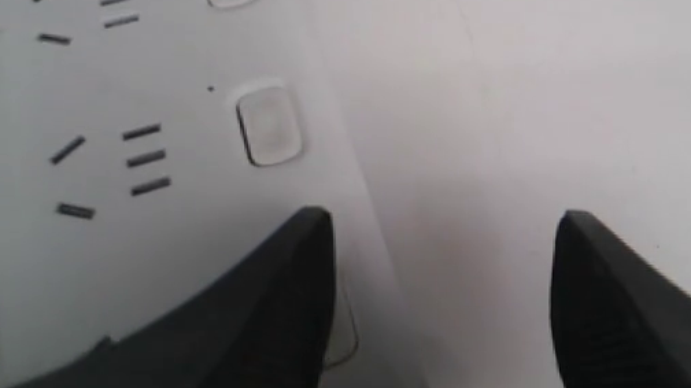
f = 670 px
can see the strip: 1
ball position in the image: No ball visible
